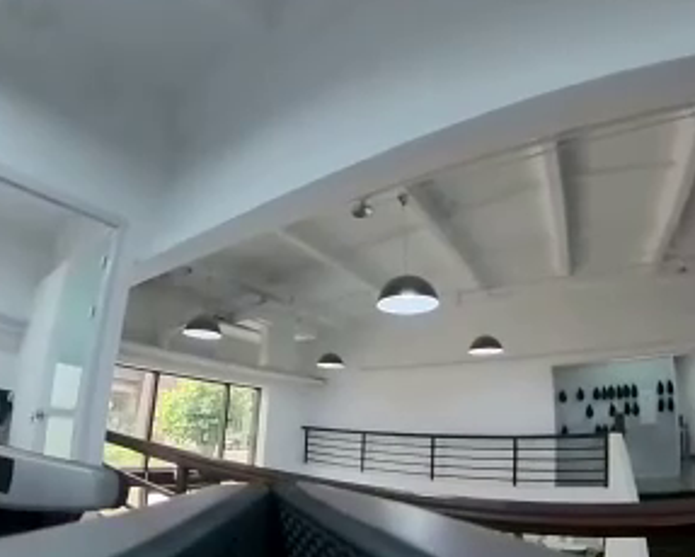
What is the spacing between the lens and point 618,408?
5.614m

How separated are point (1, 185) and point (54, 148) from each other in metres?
0.429

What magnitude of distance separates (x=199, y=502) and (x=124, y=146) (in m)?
2.897

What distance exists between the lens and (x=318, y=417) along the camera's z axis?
24.109 ft

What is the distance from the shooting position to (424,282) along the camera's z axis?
297.6 centimetres

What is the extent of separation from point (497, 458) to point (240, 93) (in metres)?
6.322

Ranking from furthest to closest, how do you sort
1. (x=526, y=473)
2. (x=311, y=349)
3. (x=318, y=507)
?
(x=311, y=349)
(x=526, y=473)
(x=318, y=507)

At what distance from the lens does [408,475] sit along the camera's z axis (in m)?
6.012

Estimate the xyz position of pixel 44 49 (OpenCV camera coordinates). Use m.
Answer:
(-2.041, -1.689, 1.818)

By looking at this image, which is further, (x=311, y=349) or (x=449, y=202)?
(x=311, y=349)

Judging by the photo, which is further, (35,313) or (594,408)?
(594,408)

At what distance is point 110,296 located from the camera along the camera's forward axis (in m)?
2.008

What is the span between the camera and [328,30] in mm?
1939

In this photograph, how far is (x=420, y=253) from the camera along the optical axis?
5287 mm

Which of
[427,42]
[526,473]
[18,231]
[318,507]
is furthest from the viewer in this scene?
[526,473]

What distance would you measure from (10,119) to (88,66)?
784 mm

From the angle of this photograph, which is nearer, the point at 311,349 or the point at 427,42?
the point at 427,42

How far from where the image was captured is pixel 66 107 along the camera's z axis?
1943mm

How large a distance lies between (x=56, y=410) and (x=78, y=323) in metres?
0.610

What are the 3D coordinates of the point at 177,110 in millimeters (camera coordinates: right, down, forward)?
(-1361, -1433, 2696)

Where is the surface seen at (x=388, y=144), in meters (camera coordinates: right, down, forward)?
(0.166, -0.517, 1.389)

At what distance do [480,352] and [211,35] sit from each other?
5129mm

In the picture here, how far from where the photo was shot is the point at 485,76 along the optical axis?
1252mm
